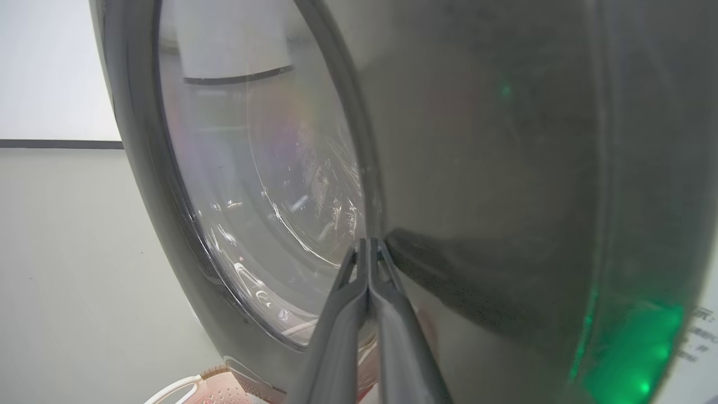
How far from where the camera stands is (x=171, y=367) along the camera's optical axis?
1.959ft

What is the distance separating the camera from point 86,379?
22.15 inches

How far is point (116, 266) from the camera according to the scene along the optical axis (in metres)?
0.880

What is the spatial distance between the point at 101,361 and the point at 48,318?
25.9 cm

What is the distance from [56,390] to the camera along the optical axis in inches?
21.11

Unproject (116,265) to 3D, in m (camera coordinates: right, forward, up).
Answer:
(-0.786, 0.880, -0.135)

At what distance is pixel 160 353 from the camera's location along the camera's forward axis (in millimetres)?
625

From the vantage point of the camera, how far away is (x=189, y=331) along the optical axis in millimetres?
679

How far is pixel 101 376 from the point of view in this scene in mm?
571

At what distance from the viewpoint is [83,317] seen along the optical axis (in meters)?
0.701

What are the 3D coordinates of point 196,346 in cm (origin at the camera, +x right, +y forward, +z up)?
(-38.0, 64.4, -28.9)

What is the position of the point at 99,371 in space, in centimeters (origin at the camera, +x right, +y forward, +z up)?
(-56.9, 58.2, -32.4)

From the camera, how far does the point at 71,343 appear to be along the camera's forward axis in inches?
24.96
